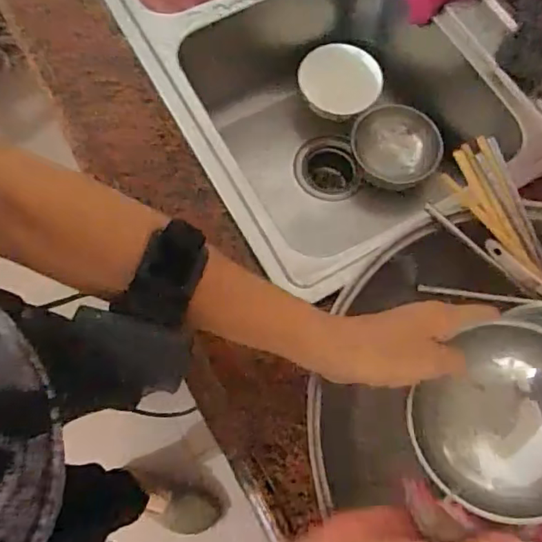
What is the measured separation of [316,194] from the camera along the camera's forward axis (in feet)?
2.51

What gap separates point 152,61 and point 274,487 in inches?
18.23

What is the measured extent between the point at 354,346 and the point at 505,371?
0.412 feet

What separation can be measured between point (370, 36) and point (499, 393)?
1.785ft

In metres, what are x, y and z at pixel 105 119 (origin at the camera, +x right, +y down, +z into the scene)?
(-0.175, -0.164, 0.583)

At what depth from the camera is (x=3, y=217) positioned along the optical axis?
1.017 ft

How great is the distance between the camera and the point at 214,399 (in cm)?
50.2

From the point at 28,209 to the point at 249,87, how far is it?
529mm

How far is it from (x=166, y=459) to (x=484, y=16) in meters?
1.00

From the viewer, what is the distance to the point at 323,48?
738 mm

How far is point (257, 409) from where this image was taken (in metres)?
0.50

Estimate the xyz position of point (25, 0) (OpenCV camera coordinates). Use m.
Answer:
(-0.288, -0.322, 0.636)

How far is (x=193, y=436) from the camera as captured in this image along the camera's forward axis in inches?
46.79

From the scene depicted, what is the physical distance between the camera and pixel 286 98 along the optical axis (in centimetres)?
78.1

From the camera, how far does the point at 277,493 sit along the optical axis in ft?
1.57

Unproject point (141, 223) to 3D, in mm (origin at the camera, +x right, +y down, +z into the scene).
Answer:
(-77, -30, 333)

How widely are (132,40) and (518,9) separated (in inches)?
17.61

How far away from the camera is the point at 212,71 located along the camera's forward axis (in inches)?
29.76
